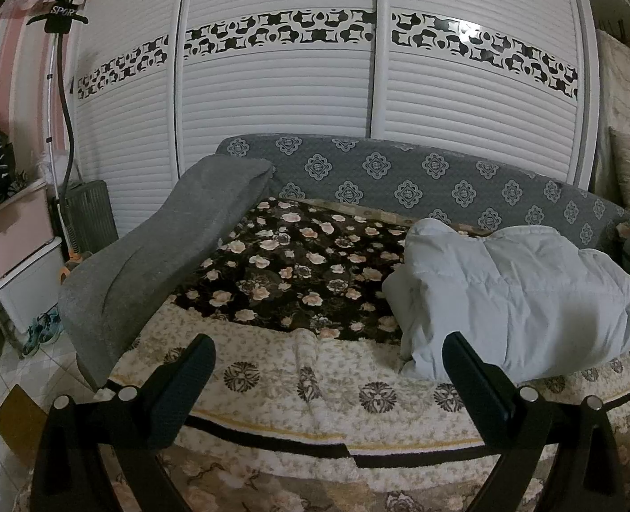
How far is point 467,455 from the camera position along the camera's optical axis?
22.5 centimetres

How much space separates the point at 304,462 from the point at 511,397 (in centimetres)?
26.1

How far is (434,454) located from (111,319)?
479mm

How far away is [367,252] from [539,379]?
45.8 cm

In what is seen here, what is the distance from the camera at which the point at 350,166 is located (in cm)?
81.2

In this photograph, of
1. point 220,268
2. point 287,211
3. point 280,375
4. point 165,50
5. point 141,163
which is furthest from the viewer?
point 141,163

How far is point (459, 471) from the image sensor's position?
0.208 m

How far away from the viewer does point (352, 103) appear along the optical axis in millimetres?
968

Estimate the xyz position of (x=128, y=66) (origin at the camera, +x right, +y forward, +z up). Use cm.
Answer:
(-104.2, 97.8, 103.8)

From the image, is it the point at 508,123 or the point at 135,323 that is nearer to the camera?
the point at 135,323

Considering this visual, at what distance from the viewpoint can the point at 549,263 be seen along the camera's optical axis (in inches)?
12.46

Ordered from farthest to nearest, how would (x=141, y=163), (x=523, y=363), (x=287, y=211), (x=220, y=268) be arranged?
(x=141, y=163) → (x=287, y=211) → (x=220, y=268) → (x=523, y=363)

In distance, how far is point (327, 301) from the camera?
1.602 ft

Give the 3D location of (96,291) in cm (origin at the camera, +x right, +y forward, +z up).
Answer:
(-37.7, 36.1, -5.9)

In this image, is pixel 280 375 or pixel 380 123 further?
pixel 380 123

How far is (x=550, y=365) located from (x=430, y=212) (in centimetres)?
62.7

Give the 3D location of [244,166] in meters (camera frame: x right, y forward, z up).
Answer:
(-0.203, 0.739, 0.254)

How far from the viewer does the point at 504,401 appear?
0.057 meters

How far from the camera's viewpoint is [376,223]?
2.455 feet

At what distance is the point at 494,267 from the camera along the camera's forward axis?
323mm

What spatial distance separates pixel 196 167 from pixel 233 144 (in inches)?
8.57

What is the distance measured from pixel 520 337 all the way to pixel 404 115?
3.032 ft
